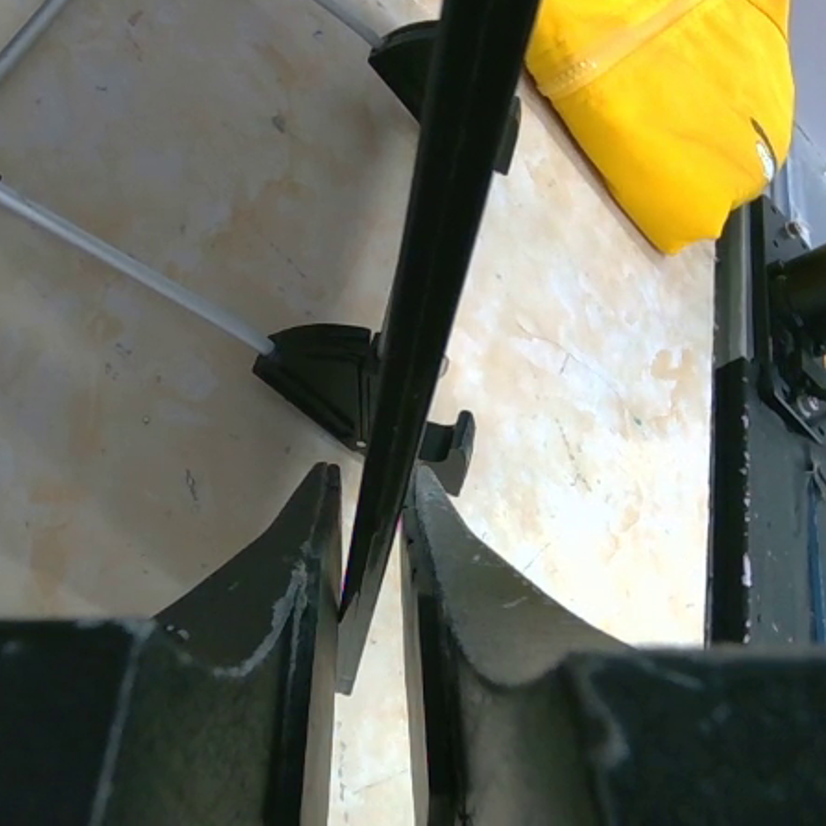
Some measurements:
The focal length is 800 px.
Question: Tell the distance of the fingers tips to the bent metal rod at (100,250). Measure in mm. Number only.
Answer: 107

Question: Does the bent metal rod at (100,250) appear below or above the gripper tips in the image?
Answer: above

